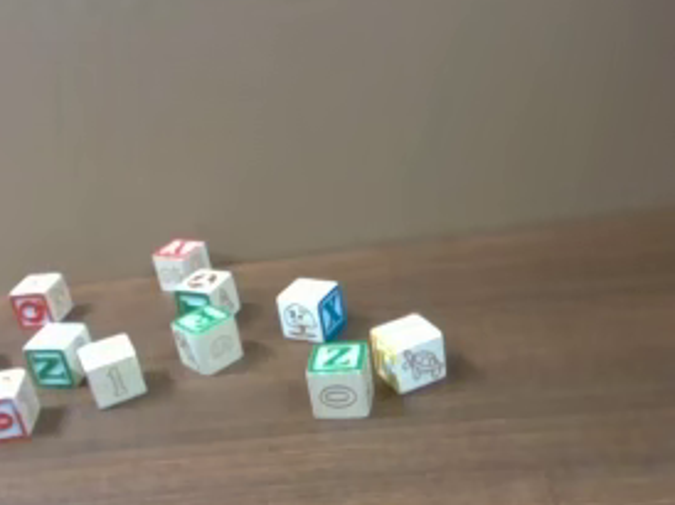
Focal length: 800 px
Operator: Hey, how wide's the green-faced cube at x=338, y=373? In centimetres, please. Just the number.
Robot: 3.6
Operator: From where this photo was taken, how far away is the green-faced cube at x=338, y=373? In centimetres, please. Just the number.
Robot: 42.2
